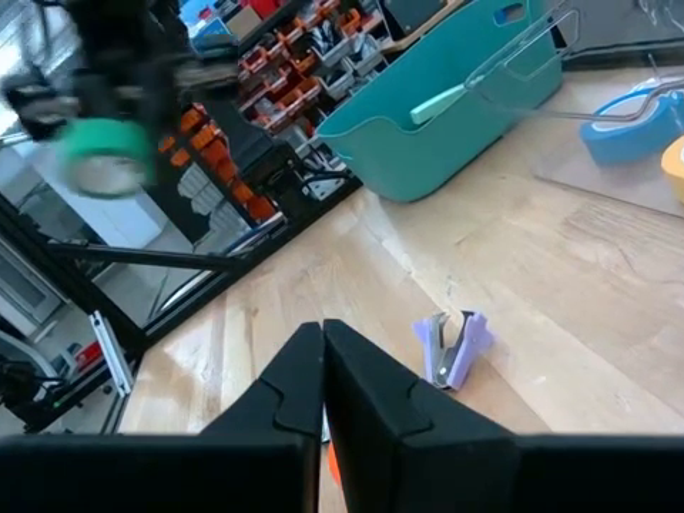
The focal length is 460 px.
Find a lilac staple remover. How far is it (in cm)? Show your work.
Pixel: (448, 361)
Edges: (425, 357), (491, 342)
Span in pixels = sqrt((491 - 425)^2 + (357 - 342)^2) = 68 px
Actual span: about 4.5 cm
Depth = focal length * actual span / span in pixels = 460 * 4.5 / 68 = 30.4 cm
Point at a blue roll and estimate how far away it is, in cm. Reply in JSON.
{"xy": [622, 144], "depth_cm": 36.0}
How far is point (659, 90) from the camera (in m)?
0.358
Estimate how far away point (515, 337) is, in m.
0.302
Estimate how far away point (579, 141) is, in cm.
42.2
